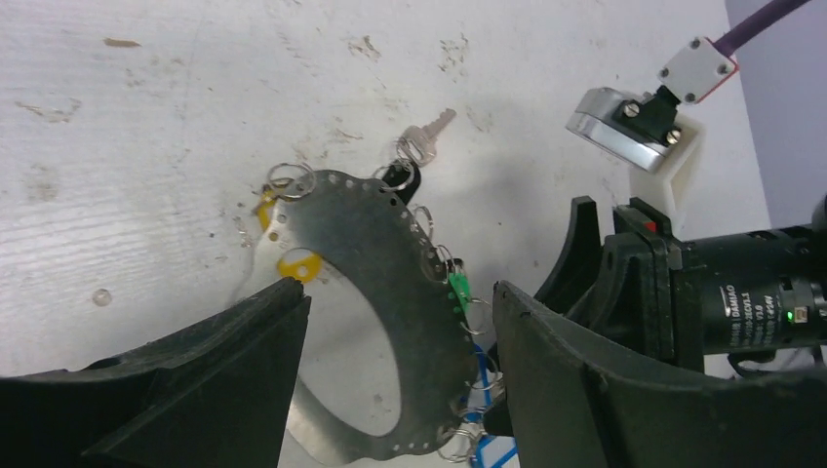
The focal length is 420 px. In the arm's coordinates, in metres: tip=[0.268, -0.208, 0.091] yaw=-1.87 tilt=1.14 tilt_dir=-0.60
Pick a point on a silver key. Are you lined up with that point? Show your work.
Silver key: at (417, 136)
Where the gripper would land if lowered vertically: (313, 293)
Gap right in the picture ≈ 0.061 m
Gap up in the picture ≈ 0.100 m
Picture right, in the arm's axes = (cos(yaw), sin(yaw)) = (cos(-1.87), sin(-1.87)) = (-0.295, -0.956)
Picture up, in the arm's axes = (-sin(yaw), cos(yaw)) = (0.956, -0.295)
Move = gap right × picture right + gap up × picture up = 0.061 × (-0.295, -0.956) + 0.100 × (0.956, -0.295) = (0.078, -0.088) m
Target = tip + move = (0.268, -0.208) + (0.078, -0.088) = (0.346, -0.296) m
Length of the move = √(0.078² + (-0.088)²) = 0.118 m
Lined up (within 0.02 m)? 0.118 ≥ 0.02, so no
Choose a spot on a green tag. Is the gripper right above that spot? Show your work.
Green tag: at (457, 280)
Where the gripper would land if lowered vertically: (313, 293)
Gap right in the picture ≈ 0.091 m
Gap up in the picture ≈ 0.011 m
Picture right, in the arm's axes = (cos(yaw), sin(yaw)) = (cos(-1.87), sin(-1.87)) = (-0.295, -0.956)
Picture up, in the arm's axes = (-sin(yaw), cos(yaw)) = (0.956, -0.295)
Move = gap right × picture right + gap up × picture up = 0.091 × (-0.295, -0.956) + 0.011 × (0.956, -0.295) = (-0.016, -0.090) m
Target = tip + move = (0.268, -0.208) + (-0.016, -0.090) = (0.252, -0.298) m
Length of the move = √((-0.016)² + (-0.090)²) = 0.091 m
Lined up (within 0.02 m)? 0.091 ≥ 0.02, so no
